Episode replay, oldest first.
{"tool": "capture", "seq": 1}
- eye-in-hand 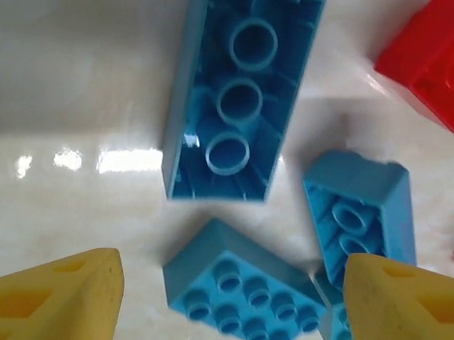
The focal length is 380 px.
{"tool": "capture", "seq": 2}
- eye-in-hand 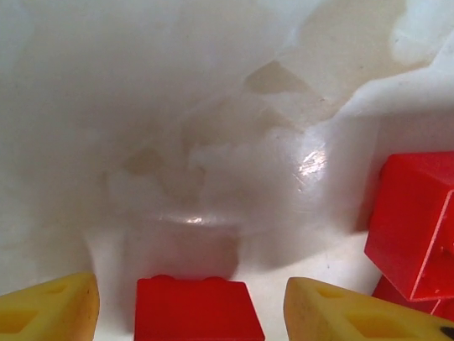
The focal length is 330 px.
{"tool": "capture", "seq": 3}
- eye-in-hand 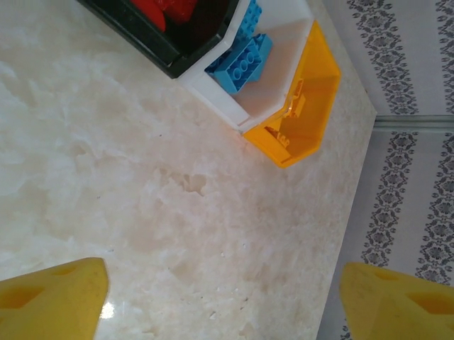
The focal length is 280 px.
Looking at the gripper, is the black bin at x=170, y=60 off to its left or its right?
left

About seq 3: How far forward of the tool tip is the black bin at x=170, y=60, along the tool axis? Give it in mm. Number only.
223

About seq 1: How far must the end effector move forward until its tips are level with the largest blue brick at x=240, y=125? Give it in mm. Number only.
37

